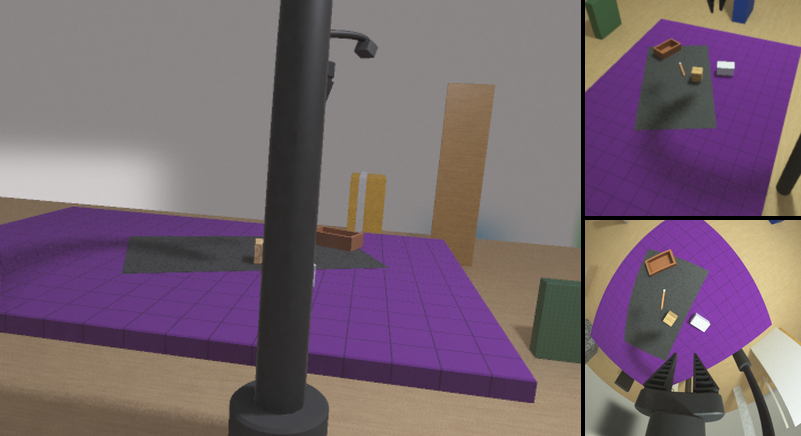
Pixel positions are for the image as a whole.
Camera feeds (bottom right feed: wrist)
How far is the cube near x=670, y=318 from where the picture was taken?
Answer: 37.7 centimetres
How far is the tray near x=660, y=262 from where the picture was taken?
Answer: 31.7 centimetres
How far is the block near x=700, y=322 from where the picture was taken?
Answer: 38.8 centimetres
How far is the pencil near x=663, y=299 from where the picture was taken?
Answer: 37.7 centimetres
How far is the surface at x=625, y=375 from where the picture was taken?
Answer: 139.6 centimetres
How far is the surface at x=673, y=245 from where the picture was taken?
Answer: 29.1 centimetres
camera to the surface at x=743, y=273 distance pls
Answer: 33.1 centimetres
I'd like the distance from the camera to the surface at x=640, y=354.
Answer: 51.4 centimetres
